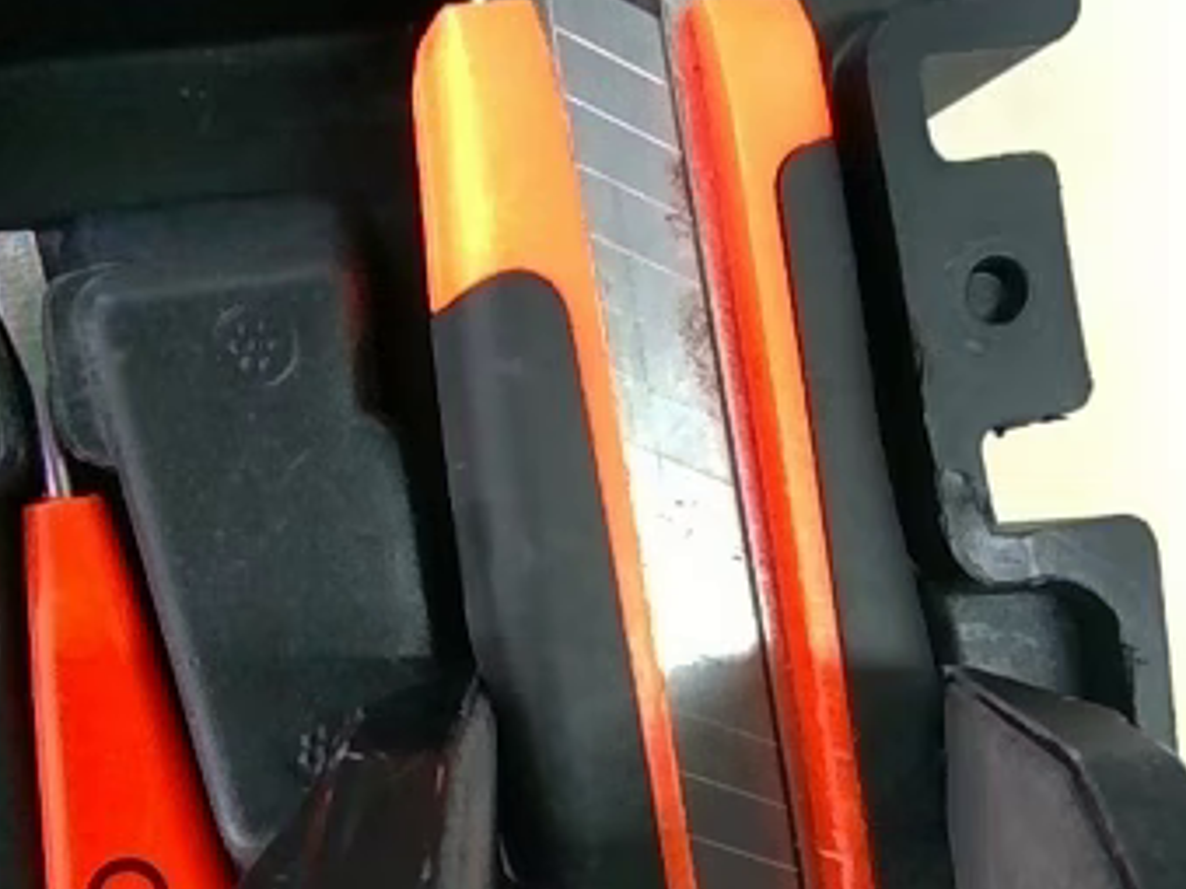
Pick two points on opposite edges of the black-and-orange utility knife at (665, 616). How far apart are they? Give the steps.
Actual span ~ 3.3 cm
Edges: (474, 636), (916, 592)
Apparent span = sqrt((916 - 474)**2 + (636 - 592)**2) = 444 px
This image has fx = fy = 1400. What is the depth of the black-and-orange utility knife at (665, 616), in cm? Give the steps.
Distance from the camera = focal length * actual span / apparent span = 1400 * 3.3 / 444 = 10.4 cm
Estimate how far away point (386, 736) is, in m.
0.10
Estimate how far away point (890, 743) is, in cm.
10.6
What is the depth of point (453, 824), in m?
0.09
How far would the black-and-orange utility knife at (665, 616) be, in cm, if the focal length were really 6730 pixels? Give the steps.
Distance from the camera = focal length * actual span / apparent span = 6730 * 3.3 / 444 = 50.0 cm
